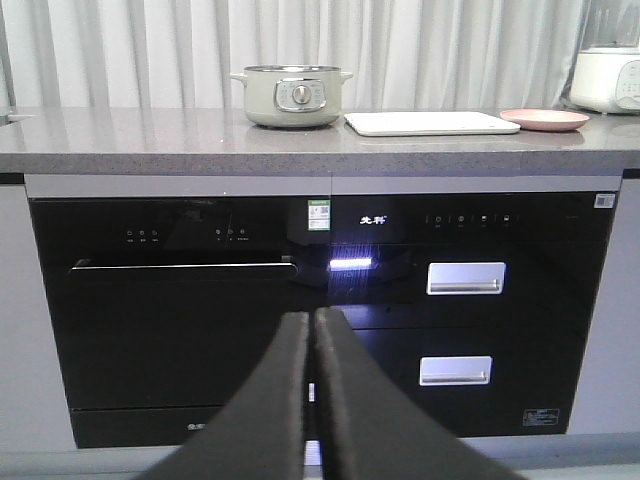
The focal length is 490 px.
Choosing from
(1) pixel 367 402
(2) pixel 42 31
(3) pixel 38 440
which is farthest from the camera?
(2) pixel 42 31

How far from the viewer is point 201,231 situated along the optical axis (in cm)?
100.3

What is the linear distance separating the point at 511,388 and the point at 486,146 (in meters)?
0.557

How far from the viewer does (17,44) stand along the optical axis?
1446 mm

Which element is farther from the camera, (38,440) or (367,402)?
(38,440)

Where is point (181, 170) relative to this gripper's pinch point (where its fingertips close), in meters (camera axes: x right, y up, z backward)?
(-0.246, 0.125, -0.831)

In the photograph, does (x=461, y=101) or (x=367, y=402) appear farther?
(x=461, y=101)

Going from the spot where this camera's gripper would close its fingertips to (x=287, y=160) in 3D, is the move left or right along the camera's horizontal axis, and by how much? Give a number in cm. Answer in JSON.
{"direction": "left", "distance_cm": 4.2}

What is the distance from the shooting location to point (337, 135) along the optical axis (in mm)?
1107

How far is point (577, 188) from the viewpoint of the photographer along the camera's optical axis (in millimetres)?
1011

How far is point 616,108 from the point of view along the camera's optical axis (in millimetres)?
1386

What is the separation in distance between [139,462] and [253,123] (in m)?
0.868

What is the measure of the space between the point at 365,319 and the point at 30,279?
0.698 metres

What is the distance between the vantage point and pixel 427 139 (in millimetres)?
1071

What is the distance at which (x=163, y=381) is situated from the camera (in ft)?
3.642

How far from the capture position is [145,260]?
1.014m

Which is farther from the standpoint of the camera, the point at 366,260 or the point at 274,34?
the point at 274,34

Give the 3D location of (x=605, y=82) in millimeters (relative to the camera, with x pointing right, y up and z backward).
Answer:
(816, 379, -1376)

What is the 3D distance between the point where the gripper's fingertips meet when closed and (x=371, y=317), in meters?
1.000

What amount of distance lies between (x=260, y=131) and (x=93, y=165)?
1.222ft

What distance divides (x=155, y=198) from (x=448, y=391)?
764 millimetres

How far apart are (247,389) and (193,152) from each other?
91.1 centimetres

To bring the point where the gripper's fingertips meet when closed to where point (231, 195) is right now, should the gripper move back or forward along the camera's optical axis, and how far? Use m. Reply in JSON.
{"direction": "forward", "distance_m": 0.860}

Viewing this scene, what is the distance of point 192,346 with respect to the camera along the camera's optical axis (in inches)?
42.67

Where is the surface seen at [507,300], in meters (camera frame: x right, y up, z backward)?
(0.418, -0.171, -1.052)

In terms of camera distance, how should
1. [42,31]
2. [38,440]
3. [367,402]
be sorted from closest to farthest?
[367,402] → [38,440] → [42,31]

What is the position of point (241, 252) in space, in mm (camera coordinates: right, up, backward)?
(-140, -68, -1022)
